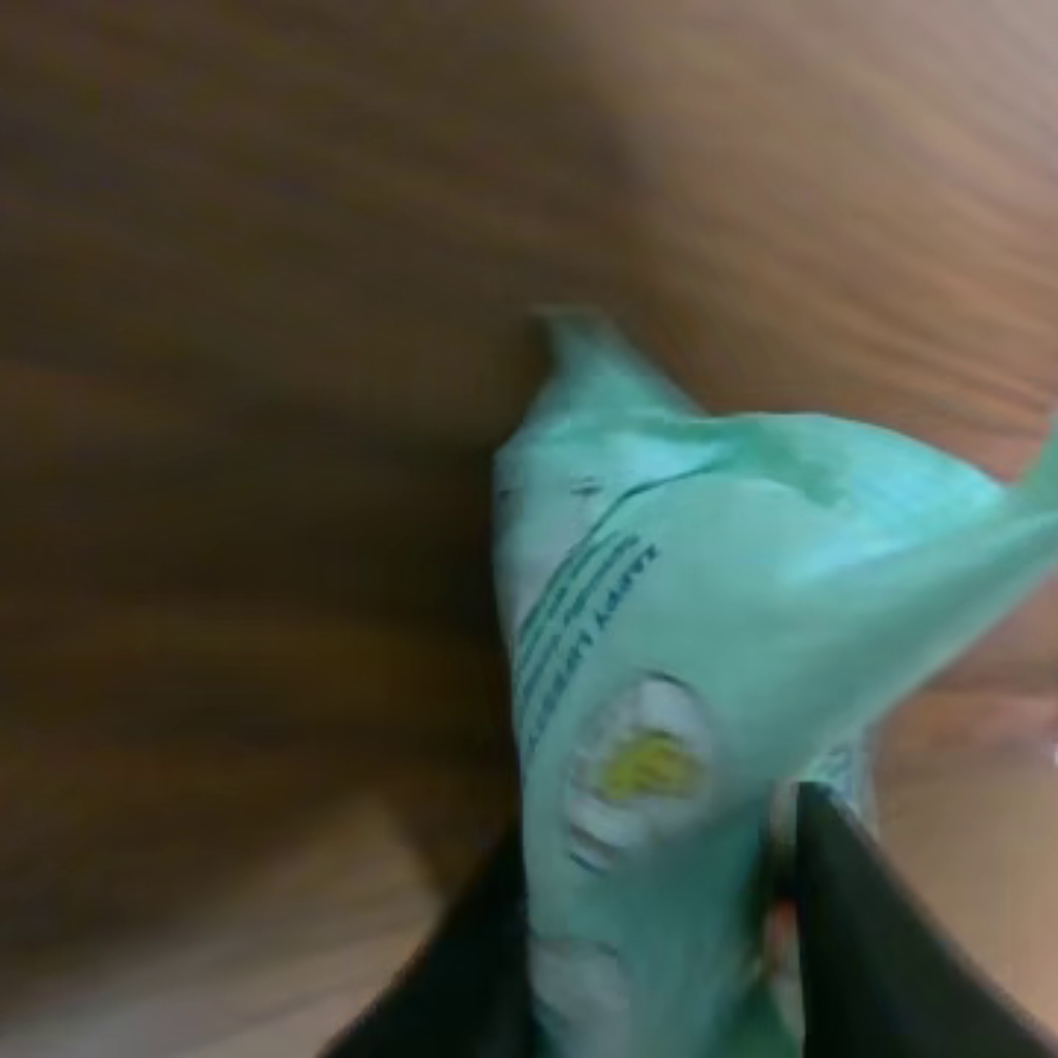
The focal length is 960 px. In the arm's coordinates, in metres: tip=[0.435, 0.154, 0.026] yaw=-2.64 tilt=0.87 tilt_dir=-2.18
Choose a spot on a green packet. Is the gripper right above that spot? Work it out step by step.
Green packet: at (759, 562)
Where the gripper would land: (653, 875)
Gap right in the image ≈ 0.000 m
Gap up in the image ≈ 0.032 m
Image right, in the arm's axes = (cos(yaw), sin(yaw)) = (cos(-2.64), sin(-2.64)) = (-0.877, -0.481)
Image up, in the arm's axes = (-sin(yaw), cos(yaw)) = (0.481, -0.877)
Move = gap right * image right + gap up * image up = 0.000 * (-0.877, -0.481) + 0.032 * (0.481, -0.877) = (0.015, -0.028) m
New position = tip + move = (0.435, 0.154) + (0.015, -0.028) = (0.450, 0.126) m
Distance to move = sqrt(0.015^2 + (-0.028)^2) = 0.032 m
Lined up (within 0.02 m)? 0.032 >= 0.02, so no
